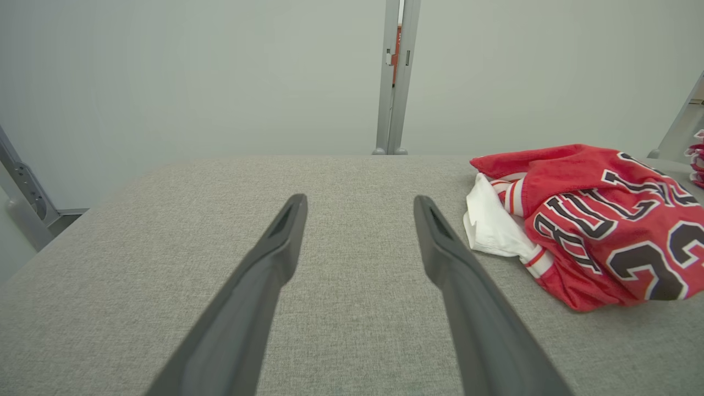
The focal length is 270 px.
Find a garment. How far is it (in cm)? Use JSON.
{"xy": [614, 218], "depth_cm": 19.4}
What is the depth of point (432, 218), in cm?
9.1
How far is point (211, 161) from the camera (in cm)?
42.6
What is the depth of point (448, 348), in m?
0.18
